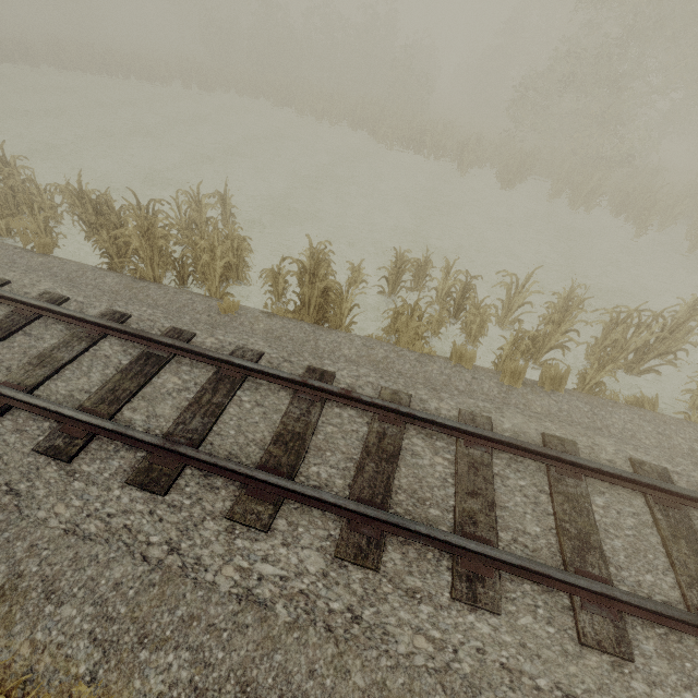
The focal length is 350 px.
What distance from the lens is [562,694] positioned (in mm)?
3096

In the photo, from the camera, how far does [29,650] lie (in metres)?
3.03

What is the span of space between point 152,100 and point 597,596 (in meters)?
34.7

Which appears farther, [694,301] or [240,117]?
[240,117]

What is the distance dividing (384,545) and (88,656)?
2.78m

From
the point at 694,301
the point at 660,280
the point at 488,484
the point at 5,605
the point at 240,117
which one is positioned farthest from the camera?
the point at 240,117

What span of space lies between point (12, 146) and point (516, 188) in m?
23.6

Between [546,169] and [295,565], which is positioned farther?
[546,169]

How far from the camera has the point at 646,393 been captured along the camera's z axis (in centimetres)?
774

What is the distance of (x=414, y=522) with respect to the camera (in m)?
3.75

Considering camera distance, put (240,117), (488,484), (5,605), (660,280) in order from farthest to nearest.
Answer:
(240,117)
(660,280)
(488,484)
(5,605)

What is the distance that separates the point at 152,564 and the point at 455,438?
152 inches

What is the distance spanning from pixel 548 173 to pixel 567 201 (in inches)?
185

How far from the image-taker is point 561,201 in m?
17.5

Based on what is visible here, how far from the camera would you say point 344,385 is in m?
5.41

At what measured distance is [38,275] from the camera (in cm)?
670

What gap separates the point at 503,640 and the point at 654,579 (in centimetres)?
201

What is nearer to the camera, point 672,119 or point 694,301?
point 694,301

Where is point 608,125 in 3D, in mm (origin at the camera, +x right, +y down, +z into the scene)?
(12211, -10515, 16453)

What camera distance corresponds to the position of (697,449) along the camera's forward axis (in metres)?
5.50

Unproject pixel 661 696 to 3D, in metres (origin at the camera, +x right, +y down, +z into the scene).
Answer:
(2.79, 3.10, 3.11)
